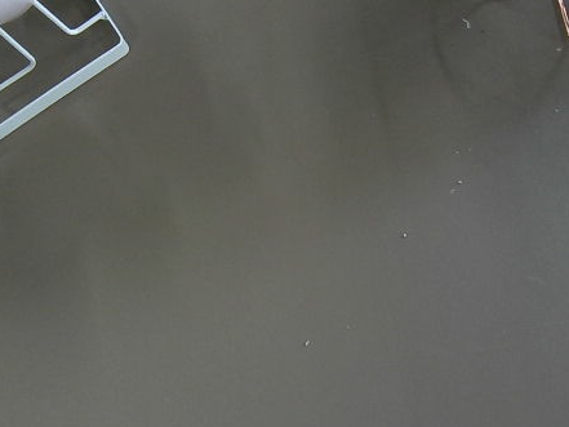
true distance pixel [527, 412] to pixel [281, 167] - 21.4 centimetres
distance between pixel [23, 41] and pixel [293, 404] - 30.6 centimetres
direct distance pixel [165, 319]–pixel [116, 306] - 3.3 centimetres
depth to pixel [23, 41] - 41.4 centimetres
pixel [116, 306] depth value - 38.5 centimetres
